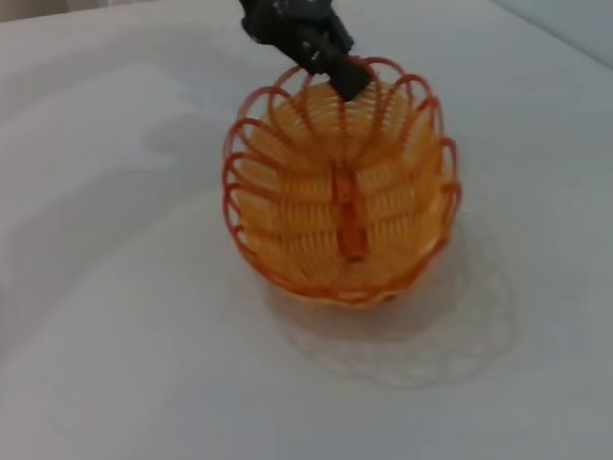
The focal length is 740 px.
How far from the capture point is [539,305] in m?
0.38

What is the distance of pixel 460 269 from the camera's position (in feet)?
1.31

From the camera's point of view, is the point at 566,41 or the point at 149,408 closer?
the point at 149,408

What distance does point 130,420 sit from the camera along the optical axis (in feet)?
1.07

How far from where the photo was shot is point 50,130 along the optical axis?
0.54m

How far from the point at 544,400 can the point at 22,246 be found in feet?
0.96

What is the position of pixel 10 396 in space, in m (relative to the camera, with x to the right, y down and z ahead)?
(-0.134, 0.075, 0.339)

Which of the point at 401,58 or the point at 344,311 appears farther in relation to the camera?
the point at 401,58

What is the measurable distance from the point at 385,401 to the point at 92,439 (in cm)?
12.7

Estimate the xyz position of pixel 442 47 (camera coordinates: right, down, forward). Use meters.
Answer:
(0.118, -0.158, 0.646)

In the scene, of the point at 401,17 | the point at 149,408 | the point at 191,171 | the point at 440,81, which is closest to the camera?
the point at 149,408

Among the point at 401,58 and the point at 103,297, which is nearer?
the point at 103,297

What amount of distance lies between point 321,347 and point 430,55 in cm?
35.5

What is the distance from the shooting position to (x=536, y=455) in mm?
305

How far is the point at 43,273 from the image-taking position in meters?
0.41

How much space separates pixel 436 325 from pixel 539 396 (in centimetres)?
6.0

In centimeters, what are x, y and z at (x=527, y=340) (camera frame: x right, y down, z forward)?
(10.6, 5.3, 35.8)

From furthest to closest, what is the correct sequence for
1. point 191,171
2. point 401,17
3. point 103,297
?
point 401,17 → point 191,171 → point 103,297

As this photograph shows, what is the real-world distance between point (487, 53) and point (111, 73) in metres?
0.32

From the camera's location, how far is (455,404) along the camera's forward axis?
1.075 feet

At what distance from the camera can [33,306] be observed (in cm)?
38.7

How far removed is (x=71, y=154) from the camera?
513mm

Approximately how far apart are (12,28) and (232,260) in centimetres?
42.8
